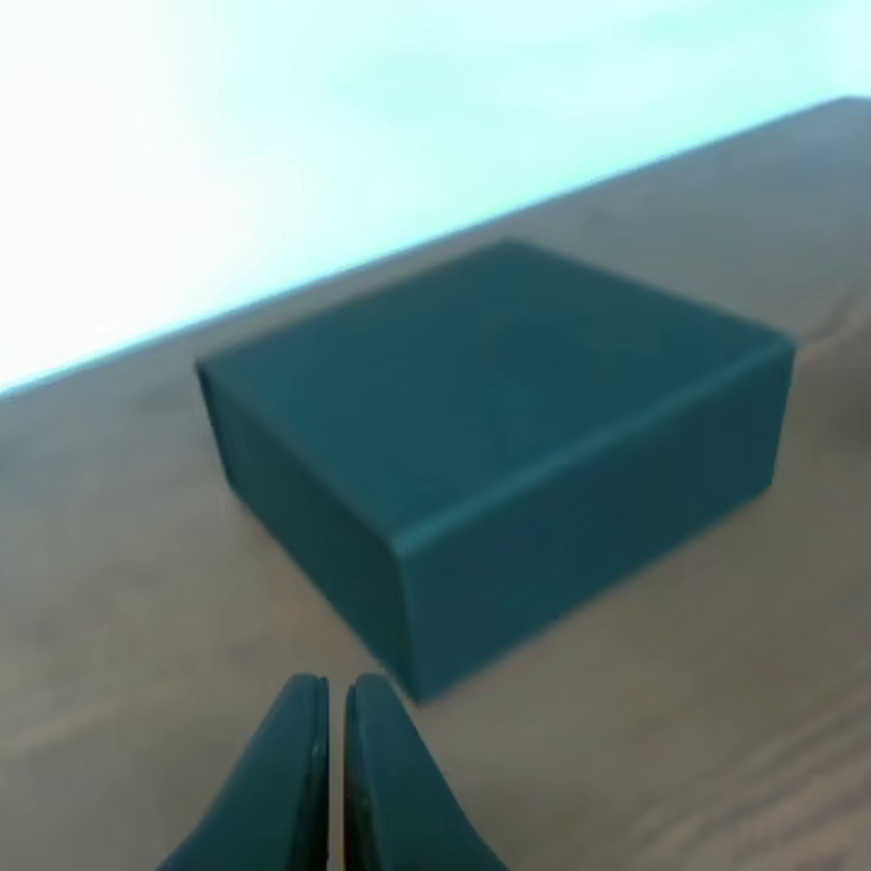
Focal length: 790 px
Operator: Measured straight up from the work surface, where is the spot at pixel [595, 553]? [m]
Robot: around 0.028 m
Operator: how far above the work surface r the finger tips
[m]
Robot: around 0.171 m
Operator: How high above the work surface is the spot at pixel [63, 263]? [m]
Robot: around 0.070 m
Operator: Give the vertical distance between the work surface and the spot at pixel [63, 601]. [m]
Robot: around 0.000 m
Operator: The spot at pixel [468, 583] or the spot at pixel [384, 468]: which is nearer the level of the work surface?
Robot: the spot at pixel [468, 583]
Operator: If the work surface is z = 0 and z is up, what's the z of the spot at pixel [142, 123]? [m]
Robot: around 0.151 m
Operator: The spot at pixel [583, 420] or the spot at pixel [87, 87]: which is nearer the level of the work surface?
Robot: the spot at pixel [583, 420]
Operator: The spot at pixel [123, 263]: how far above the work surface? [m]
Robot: around 0.056 m
